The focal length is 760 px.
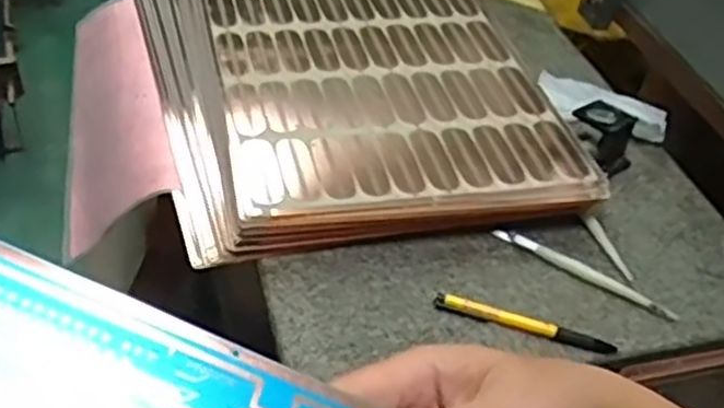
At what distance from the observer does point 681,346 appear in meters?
0.595

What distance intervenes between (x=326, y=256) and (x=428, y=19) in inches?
12.76

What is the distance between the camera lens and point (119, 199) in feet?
2.171

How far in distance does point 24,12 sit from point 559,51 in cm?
127.3

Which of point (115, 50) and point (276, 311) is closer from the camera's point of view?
point (276, 311)

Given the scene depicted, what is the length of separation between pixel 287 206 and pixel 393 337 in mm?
125

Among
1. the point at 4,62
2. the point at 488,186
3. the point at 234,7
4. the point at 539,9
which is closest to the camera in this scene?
the point at 488,186

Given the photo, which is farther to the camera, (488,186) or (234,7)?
(234,7)

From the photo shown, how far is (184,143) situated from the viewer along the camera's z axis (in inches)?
26.37

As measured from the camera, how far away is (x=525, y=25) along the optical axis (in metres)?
0.902

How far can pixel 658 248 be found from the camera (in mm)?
659

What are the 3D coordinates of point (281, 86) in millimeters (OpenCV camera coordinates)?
(-73, -106, 687)

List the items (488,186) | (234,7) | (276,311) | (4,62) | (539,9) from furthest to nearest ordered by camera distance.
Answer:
(4,62), (539,9), (234,7), (488,186), (276,311)

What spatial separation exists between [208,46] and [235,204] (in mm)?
227

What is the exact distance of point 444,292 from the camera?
59.5cm

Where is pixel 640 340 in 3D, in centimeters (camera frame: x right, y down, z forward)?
(20.5, 10.1, 58.7)

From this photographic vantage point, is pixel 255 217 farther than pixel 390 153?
No

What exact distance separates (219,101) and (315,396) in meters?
0.456

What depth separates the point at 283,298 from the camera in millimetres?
570

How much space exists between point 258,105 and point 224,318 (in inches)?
14.65

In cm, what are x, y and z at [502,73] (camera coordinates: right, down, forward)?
(13.5, -12.6, 74.7)

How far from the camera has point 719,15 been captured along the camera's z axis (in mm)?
686

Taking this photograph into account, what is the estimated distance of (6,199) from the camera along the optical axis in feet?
4.336
